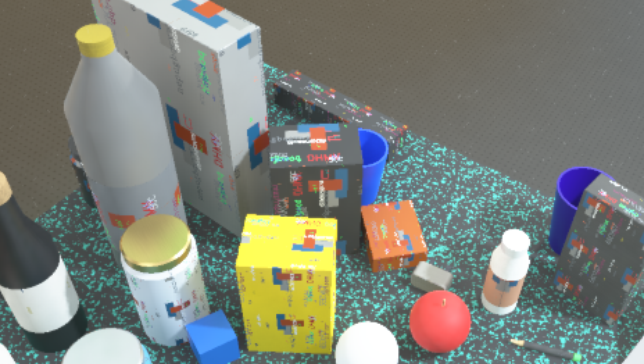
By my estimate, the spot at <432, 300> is 776mm from the camera.
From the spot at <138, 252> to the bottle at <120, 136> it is 111mm.
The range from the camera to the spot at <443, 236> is 916mm.
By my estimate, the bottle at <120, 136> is 720mm from the camera.
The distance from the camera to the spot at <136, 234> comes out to 738mm.
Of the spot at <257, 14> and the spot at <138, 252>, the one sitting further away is the spot at <257, 14>.
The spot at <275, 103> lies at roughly 1096mm from the camera.
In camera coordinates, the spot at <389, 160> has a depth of 1009mm.
